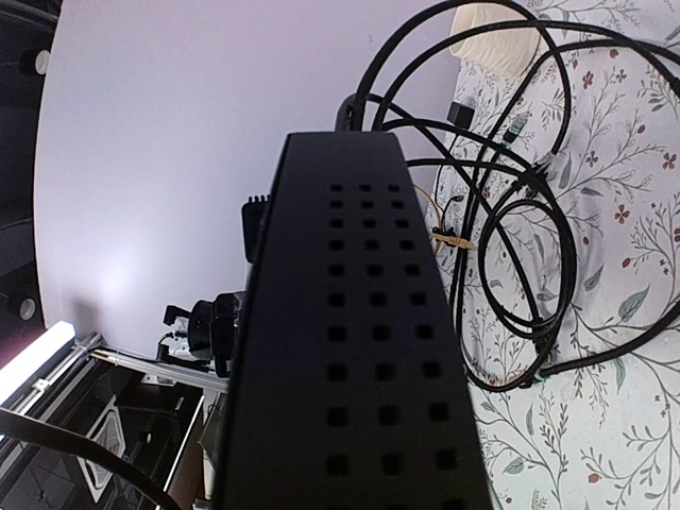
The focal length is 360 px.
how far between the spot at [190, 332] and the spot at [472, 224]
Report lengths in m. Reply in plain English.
Roughly 0.372 m in a straight line.
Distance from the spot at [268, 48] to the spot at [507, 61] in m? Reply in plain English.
0.467 m or so.
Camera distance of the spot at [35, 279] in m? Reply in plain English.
2.098 m or so.
